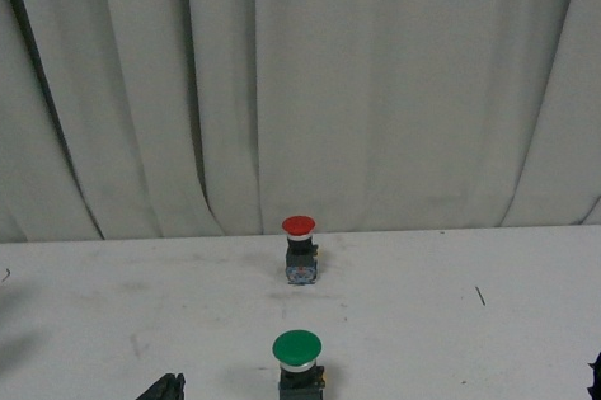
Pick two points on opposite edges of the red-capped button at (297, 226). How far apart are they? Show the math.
True size ≈ 3.6 cm
Edges: (282, 226), (314, 226)
Size in pixels = 314 - 282 = 32 px
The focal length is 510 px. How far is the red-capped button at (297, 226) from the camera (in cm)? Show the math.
Distance = focal length × true size / size in pixels = 510 × 3.6 / 32 = 57.4 cm
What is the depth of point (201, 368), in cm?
48.7
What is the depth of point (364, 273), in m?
0.62
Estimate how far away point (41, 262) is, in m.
0.67
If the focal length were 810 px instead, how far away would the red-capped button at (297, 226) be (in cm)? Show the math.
Distance = focal length × true size / size in pixels = 810 × 3.6 / 32 = 91.1 cm
